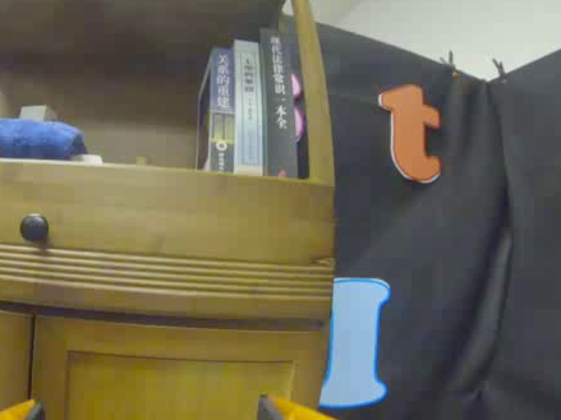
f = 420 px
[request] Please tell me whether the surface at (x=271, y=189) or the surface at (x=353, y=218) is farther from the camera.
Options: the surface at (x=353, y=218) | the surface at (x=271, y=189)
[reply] the surface at (x=353, y=218)
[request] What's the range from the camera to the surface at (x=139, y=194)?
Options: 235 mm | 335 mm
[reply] 335 mm
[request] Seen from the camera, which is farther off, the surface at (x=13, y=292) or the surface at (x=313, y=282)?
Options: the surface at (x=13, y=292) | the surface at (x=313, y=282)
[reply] the surface at (x=313, y=282)
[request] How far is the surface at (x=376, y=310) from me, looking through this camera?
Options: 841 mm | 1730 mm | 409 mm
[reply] 841 mm
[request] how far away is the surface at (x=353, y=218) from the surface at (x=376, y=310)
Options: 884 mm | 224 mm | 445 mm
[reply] 224 mm
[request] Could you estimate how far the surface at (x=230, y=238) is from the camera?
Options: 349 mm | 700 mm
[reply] 349 mm
